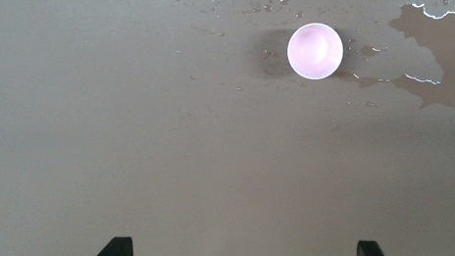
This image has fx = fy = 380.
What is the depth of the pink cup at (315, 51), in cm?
56.7
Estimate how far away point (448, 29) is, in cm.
59.3
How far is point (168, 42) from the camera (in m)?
0.606
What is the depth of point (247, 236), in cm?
69.2
